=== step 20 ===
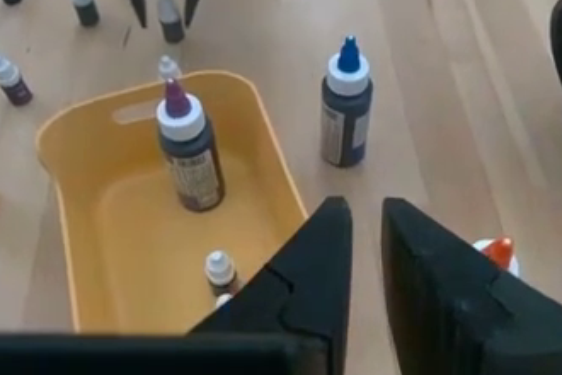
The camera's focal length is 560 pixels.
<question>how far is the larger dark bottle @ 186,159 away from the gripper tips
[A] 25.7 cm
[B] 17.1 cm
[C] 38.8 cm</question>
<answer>A</answer>
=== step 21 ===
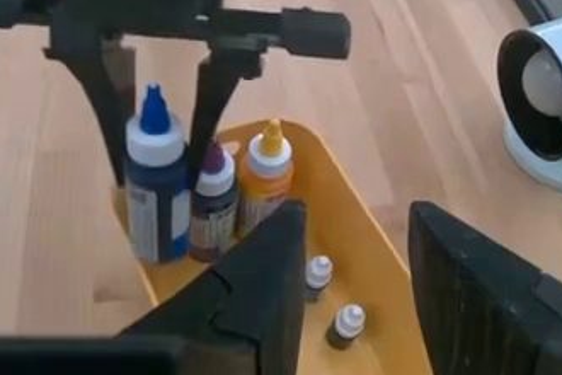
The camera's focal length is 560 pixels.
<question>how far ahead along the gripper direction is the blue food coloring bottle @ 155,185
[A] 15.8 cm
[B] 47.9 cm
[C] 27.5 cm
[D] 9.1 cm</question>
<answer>A</answer>
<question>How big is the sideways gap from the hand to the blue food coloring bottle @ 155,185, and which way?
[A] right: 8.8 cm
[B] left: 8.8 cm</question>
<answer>B</answer>
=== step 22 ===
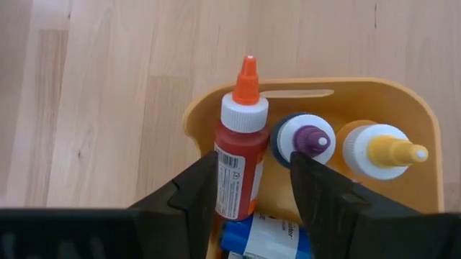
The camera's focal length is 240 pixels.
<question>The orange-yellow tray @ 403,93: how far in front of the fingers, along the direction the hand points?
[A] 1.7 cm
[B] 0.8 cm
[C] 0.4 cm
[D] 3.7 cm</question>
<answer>D</answer>
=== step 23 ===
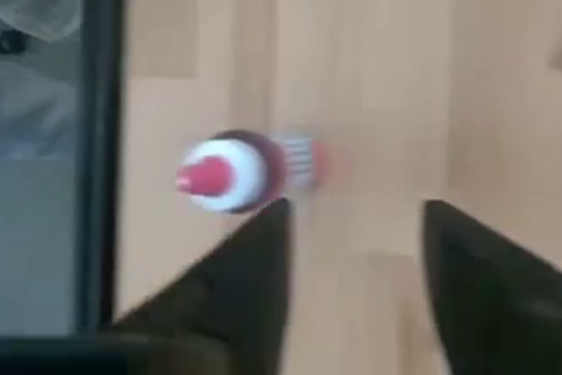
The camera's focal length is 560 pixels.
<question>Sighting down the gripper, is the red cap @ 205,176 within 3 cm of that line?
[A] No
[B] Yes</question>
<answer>A</answer>
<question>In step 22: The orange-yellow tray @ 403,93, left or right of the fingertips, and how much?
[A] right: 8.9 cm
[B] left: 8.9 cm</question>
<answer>A</answer>
